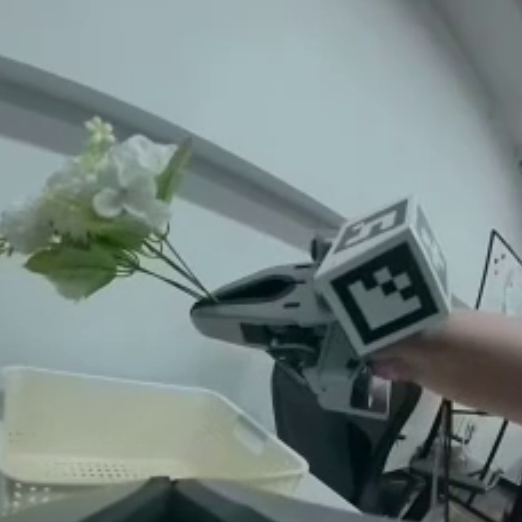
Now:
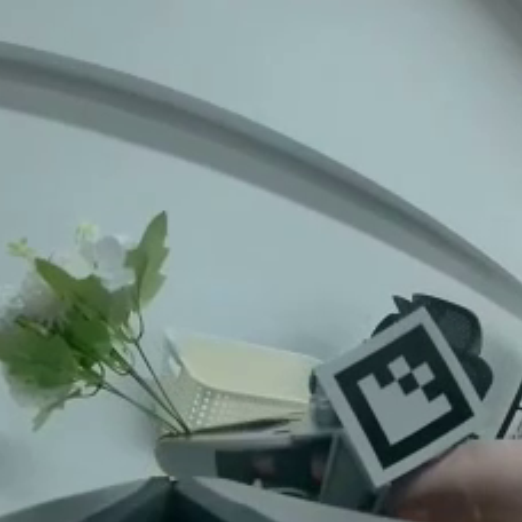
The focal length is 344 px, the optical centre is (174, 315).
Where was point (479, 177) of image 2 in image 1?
[397, 179]
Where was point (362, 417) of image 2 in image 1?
moved
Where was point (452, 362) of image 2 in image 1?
moved
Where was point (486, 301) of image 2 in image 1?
hidden
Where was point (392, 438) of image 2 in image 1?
moved
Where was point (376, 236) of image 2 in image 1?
[290, 242]
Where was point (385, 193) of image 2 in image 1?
[298, 195]
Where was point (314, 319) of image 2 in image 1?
hidden
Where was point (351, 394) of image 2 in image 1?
moved
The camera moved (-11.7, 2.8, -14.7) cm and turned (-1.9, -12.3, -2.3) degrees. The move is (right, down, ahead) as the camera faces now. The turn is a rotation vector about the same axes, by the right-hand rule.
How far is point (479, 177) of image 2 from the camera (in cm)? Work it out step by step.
In image 1: (397, 179)
Lens distortion: too large to triangulate
Estimated depth ≈ 126.8 cm
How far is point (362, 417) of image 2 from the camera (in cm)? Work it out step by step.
In image 1: it moved, so can't triangulate
Estimated depth ≈ 14.7 cm
